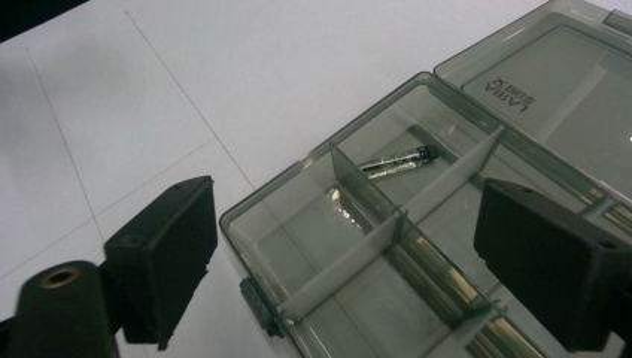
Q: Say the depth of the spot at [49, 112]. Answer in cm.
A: 25.8 centimeters
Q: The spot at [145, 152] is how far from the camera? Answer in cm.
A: 22.4 centimeters
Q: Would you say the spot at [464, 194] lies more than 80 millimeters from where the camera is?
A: Yes
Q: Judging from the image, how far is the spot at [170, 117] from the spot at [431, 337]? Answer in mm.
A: 217 millimeters
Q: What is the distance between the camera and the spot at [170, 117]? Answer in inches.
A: 9.3 inches
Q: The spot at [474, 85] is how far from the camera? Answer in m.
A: 0.188 meters
